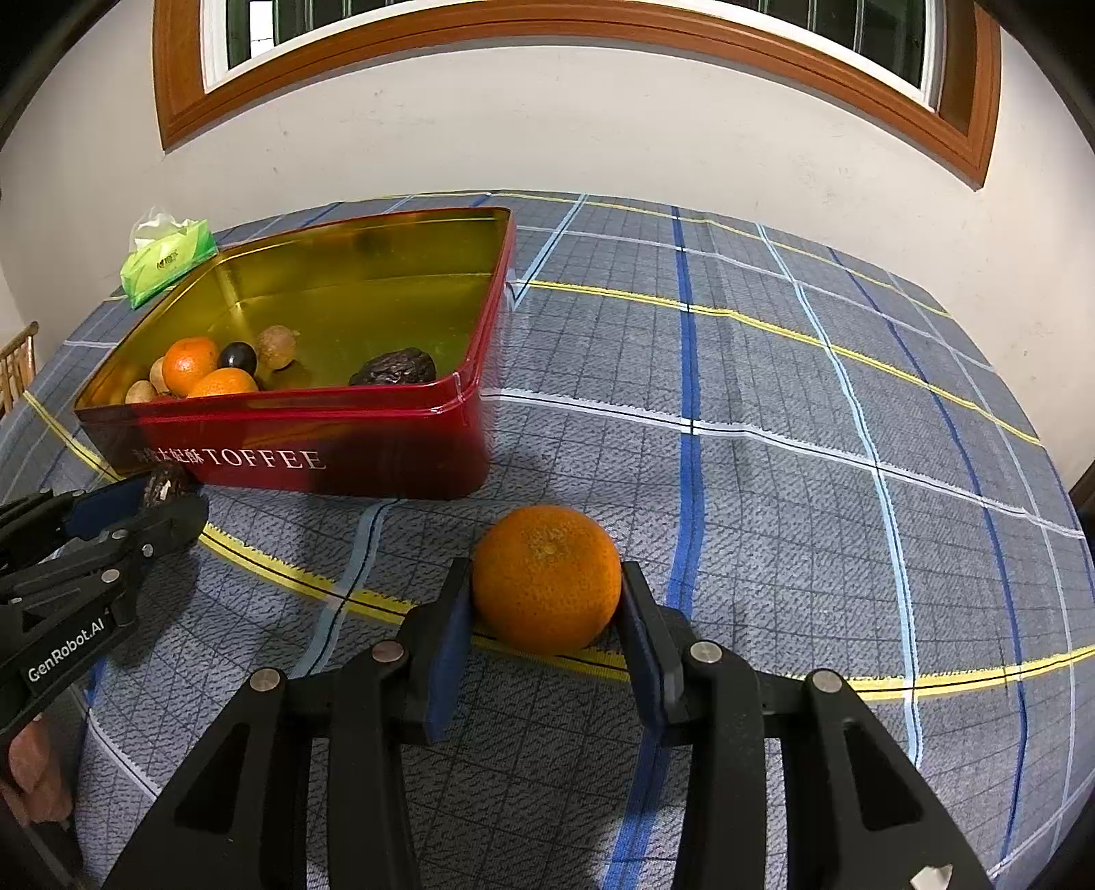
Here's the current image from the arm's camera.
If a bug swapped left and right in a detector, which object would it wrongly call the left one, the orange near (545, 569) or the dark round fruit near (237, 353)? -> The orange
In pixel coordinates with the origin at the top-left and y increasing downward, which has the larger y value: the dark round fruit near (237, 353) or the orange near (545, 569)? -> The orange
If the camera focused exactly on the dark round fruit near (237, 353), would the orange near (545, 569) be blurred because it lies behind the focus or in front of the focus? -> In front of the focus
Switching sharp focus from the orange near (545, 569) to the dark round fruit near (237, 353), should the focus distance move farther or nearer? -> Farther
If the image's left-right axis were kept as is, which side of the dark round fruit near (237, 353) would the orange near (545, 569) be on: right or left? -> Right
